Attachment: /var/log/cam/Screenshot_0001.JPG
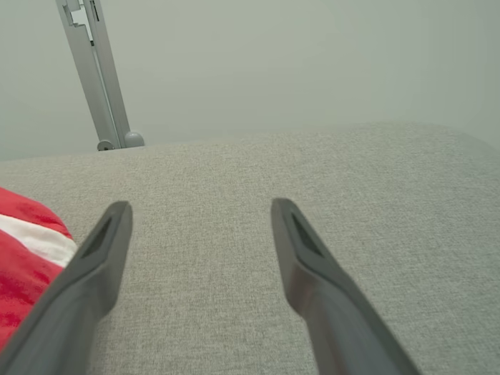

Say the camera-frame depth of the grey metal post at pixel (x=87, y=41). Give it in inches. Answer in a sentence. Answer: The grey metal post at pixel (x=87, y=41) has a depth from the camera of 23.9 in.
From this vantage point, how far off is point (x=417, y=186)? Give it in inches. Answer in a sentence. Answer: From the viewpoint of this photo, point (x=417, y=186) is 13.0 in away.
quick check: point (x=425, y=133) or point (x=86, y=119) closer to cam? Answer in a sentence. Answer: Checking point (x=425, y=133) against point (x=86, y=119), the one with less depth is point (x=425, y=133).
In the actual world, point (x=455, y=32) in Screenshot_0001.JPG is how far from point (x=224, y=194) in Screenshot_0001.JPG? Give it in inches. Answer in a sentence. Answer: Point (x=224, y=194) in Screenshot_0001.JPG lies at a distance from point (x=455, y=32) in Screenshot_0001.JPG of about 24.3 in.
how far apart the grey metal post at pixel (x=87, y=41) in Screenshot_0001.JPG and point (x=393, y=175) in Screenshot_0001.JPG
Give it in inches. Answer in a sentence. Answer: The straight-line distance between the grey metal post at pixel (x=87, y=41) in Screenshot_0001.JPG and point (x=393, y=175) in Screenshot_0001.JPG is 22.1 in.
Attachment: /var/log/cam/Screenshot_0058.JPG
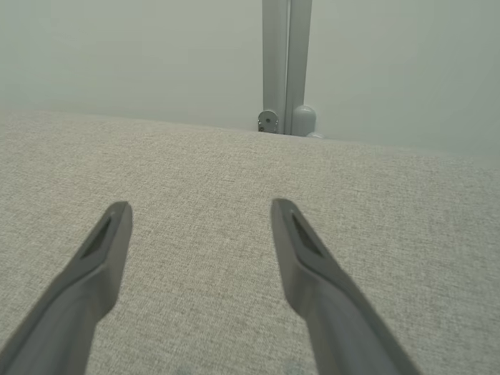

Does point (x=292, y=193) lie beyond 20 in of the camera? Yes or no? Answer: no
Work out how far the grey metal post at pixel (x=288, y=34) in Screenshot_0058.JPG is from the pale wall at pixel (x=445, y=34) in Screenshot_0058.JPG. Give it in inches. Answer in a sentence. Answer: Between the grey metal post at pixel (x=288, y=34) in Screenshot_0058.JPG and the pale wall at pixel (x=445, y=34) in Screenshot_0058.JPG, the distance is 8.2 in.
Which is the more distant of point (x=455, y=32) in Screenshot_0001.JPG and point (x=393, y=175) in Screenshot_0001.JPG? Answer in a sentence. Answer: Looking at point (x=455, y=32) in Screenshot_0001.JPG and point (x=393, y=175) in Screenshot_0001.JPG, the one further back is point (x=455, y=32) in Screenshot_0001.JPG.
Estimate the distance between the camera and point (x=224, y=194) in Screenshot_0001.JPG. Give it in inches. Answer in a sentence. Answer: The camera sees point (x=224, y=194) in Screenshot_0001.JPG at a depth of 12.6 in.
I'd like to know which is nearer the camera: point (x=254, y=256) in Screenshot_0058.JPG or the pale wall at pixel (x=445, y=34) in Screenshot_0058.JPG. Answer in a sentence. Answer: Of the pale wall at pixel (x=445, y=34) in Screenshot_0058.JPG and point (x=254, y=256) in Screenshot_0058.JPG, the one nearer the lens is point (x=254, y=256) in Screenshot_0058.JPG.
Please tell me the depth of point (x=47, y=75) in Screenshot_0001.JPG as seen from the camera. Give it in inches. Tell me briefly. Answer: Point (x=47, y=75) in Screenshot_0001.JPG sits 24.4 in from the camera.
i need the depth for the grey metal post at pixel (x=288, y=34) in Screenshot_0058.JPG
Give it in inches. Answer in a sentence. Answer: The camera sees the grey metal post at pixel (x=288, y=34) in Screenshot_0058.JPG at a depth of 22.1 in.
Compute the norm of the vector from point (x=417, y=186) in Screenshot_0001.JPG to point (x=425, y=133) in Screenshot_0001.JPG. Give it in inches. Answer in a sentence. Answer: Going straight from point (x=417, y=186) in Screenshot_0001.JPG to point (x=425, y=133) in Screenshot_0001.JPG covers 5.1 in.
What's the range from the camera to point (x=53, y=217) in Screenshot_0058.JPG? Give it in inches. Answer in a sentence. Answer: Seen from the camera, point (x=53, y=217) in Screenshot_0058.JPG lies at a depth of 9.1 in.
